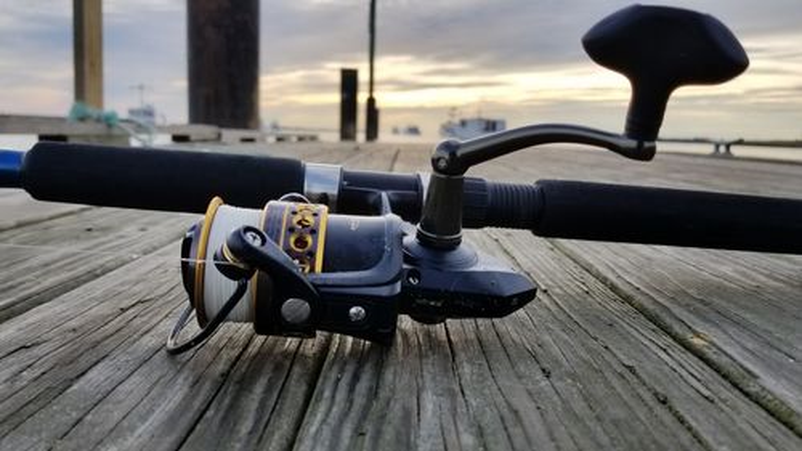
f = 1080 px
What gripper opening do I need for the black handle knob at (x=663, y=56)? No need to be exact. -> About 0.04 metres
The black foam rod grip at (x=156, y=178) and the spinning reel at (x=427, y=257): which is further from the camera? -> The black foam rod grip
From the camera, how far is the black handle knob at (x=663, y=56)? No need to be exact. -> About 0.30 metres
Which object is bigger overall: the black foam rod grip at (x=156, y=178) or the spinning reel at (x=427, y=257)? -> The spinning reel
